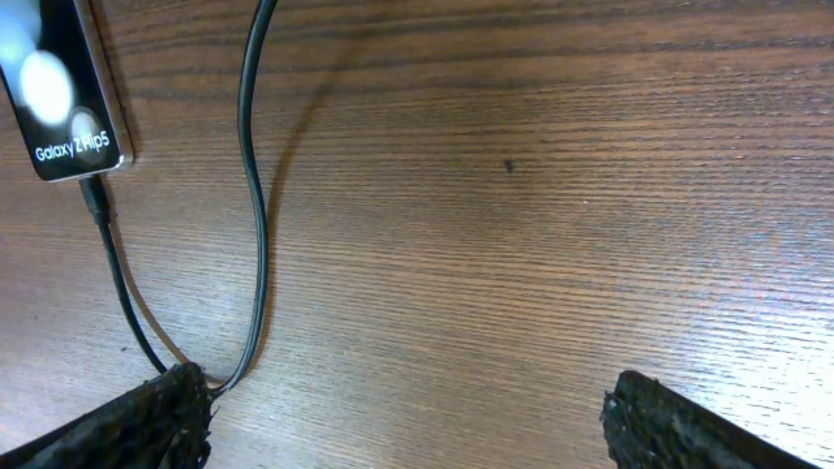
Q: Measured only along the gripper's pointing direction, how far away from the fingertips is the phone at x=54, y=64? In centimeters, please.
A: ~14.5 cm
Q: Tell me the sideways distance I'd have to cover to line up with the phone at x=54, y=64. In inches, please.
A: 6.9 in left
